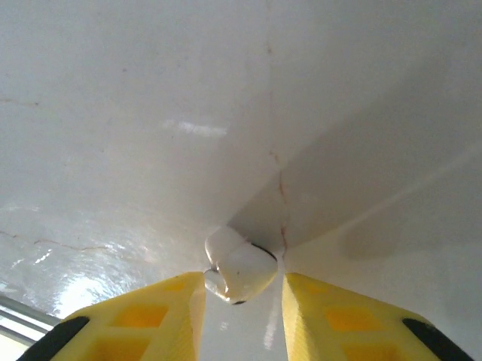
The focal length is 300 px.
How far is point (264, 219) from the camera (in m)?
0.086
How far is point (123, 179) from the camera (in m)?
0.097
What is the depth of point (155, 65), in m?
0.071
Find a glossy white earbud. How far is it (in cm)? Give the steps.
Location: (239, 272)
Opposite edges: (205, 249), (265, 288)
Size in pixels = √((265 − 205)² + (288 − 249)²) = 72 px
True size ≈ 2.2 cm
Depth = focal length × true size / size in pixels = 300 × 2.2 / 72 = 9.2 cm
